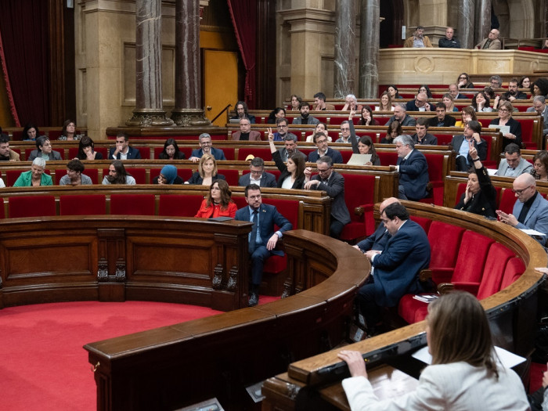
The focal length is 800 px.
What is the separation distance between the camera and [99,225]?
6193 mm

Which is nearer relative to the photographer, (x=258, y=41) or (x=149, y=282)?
(x=149, y=282)

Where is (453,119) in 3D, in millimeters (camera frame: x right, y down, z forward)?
(2239, -1074, 10086)

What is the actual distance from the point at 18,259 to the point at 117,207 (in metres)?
1.25

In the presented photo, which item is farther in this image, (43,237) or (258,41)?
(258,41)

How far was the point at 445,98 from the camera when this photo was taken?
10.8 metres

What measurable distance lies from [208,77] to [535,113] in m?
7.57

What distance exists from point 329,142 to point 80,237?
411 centimetres

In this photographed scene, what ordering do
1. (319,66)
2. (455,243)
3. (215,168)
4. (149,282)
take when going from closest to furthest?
(455,243) → (149,282) → (215,168) → (319,66)

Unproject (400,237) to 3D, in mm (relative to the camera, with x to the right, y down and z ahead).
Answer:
(779, 198, 4978)

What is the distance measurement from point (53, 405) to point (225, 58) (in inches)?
485

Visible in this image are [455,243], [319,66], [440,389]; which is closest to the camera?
[440,389]

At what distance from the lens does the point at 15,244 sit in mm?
6050

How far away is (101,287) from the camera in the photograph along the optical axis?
20.5 ft

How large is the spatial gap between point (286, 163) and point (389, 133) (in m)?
1.76

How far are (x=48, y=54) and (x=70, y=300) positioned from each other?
8.18 metres

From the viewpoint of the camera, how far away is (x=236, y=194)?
7.12 m

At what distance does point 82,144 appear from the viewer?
9663 millimetres

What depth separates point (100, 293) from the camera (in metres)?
6.26

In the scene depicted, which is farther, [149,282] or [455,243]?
[149,282]

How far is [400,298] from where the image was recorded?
500cm

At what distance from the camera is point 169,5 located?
1323 centimetres

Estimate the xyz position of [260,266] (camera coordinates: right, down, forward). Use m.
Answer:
(-0.11, 0.47, 6.25)
